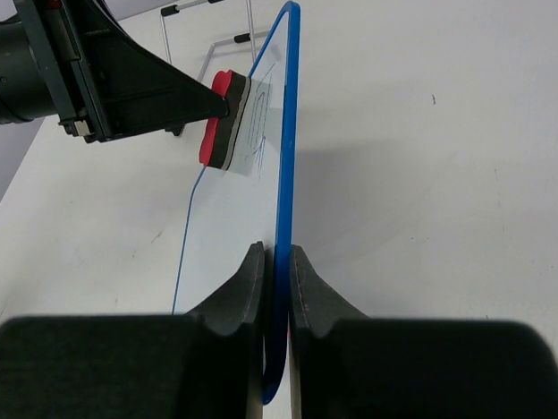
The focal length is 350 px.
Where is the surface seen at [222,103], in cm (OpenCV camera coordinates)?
(-4.0, -7.4, 24.4)

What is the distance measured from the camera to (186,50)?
60.5cm

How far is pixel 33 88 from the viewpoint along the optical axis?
21.3cm

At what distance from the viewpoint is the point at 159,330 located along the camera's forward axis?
3.2 centimetres

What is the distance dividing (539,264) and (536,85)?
6.42 inches

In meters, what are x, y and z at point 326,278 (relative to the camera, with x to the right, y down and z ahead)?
(0.045, 0.065, 0.326)

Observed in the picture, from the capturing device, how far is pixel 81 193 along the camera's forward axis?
0.58 meters

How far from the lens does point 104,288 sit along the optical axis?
463 millimetres

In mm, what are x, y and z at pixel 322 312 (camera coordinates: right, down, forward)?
(10, 23, 77)

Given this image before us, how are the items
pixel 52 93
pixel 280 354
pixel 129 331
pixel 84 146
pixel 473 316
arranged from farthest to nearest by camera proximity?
pixel 84 146 → pixel 473 316 → pixel 52 93 → pixel 280 354 → pixel 129 331

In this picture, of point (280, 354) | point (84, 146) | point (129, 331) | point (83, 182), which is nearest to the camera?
point (129, 331)

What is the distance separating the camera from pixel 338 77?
1.371 ft

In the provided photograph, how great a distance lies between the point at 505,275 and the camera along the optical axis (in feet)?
0.85

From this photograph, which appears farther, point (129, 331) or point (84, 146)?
point (84, 146)

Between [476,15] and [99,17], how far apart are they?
363 millimetres

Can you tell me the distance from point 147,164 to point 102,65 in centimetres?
32.8

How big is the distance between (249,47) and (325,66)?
0.15 m

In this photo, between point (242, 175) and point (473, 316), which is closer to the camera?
point (242, 175)

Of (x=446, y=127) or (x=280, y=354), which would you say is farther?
(x=446, y=127)

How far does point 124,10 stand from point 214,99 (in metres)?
0.74

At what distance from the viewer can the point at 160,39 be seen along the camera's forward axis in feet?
2.19

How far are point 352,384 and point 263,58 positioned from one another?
23.7 centimetres

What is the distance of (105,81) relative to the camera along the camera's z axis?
216 mm
